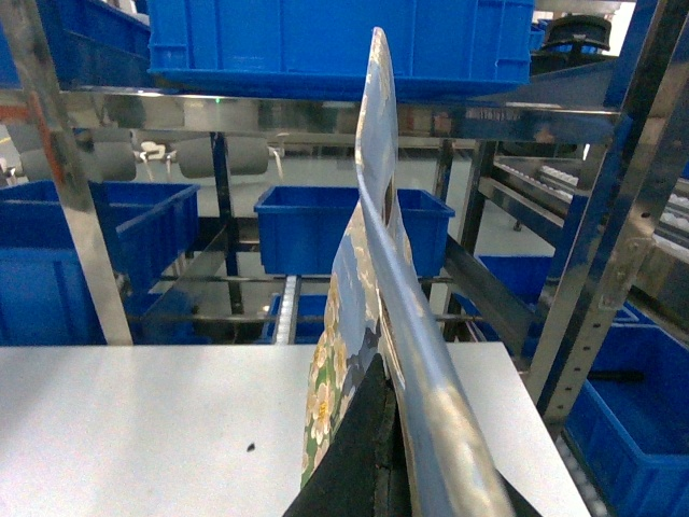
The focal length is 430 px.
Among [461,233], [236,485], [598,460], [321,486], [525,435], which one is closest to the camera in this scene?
[321,486]

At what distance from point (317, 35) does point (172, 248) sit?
77.4cm

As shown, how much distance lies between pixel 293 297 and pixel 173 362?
0.36m

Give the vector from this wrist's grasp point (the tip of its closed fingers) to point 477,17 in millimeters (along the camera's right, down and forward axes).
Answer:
(118, -277, 334)

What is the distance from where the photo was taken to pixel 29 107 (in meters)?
0.45

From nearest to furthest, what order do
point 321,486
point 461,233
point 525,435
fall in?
point 321,486 → point 525,435 → point 461,233

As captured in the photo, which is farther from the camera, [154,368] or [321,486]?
[154,368]

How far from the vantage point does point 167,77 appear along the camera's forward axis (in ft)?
1.49

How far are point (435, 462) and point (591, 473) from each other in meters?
1.04

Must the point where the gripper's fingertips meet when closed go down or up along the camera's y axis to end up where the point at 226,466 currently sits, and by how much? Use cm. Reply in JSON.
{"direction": "down", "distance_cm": 19.1}

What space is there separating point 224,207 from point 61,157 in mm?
784

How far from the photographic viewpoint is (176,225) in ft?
3.57

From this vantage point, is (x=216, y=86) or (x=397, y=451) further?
(x=216, y=86)

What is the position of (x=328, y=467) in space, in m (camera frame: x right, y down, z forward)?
(-0.004, 0.030, 0.065)

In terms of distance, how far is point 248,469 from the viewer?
45.7 cm

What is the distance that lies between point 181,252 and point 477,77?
0.91m

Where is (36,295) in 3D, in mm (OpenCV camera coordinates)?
(-476, 43, 644)

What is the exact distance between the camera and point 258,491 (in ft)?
1.43

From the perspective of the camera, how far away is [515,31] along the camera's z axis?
1.460ft

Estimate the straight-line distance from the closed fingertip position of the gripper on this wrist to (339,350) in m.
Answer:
0.05

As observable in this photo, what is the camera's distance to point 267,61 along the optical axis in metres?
0.44

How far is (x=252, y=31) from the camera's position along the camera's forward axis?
17.02 inches

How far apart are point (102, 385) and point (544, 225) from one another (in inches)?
31.90

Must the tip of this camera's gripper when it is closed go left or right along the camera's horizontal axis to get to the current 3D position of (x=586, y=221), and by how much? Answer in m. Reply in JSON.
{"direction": "right", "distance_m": 0.300}

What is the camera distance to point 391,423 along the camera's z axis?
0.08 meters

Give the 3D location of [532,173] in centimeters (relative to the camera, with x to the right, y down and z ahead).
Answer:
(54.7, -28.4, 130.8)

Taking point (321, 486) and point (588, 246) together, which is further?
point (588, 246)
